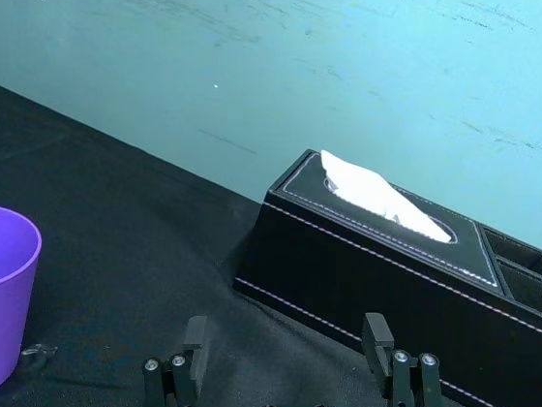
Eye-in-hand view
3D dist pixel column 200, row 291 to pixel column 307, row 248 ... 9.2 centimeters
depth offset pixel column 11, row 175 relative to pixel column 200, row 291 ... 4.8 centimeters
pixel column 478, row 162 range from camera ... 59.9 centimeters
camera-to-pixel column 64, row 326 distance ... 23.3 centimeters
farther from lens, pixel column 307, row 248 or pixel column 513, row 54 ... Pixel column 513, row 54
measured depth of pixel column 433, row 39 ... 56.1 centimeters
